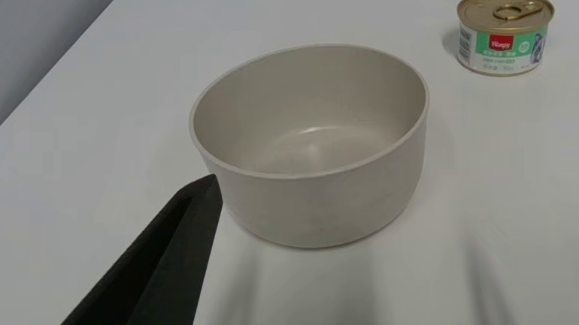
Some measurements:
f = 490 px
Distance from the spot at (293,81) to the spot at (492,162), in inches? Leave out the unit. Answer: 4.8
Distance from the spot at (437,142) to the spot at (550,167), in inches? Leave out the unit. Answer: 2.6
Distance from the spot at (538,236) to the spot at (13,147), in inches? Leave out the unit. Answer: 13.1
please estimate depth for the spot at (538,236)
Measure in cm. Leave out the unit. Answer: 21.3
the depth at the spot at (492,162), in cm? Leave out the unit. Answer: 26.0
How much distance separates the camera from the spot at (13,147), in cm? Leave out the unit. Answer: 35.7
